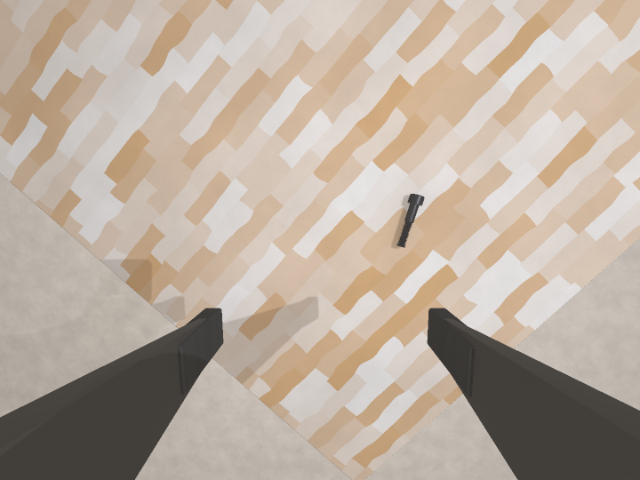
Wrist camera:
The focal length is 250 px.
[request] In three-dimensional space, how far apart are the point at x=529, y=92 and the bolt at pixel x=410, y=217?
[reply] 14.0 centimetres
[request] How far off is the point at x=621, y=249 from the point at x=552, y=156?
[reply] 10.3 centimetres
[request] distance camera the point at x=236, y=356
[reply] 24.9 centimetres
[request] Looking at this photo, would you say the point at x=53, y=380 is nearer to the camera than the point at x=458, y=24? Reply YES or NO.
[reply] NO
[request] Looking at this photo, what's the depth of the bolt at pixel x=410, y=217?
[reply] 21.5 centimetres
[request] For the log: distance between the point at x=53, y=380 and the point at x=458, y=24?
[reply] 151.9 centimetres
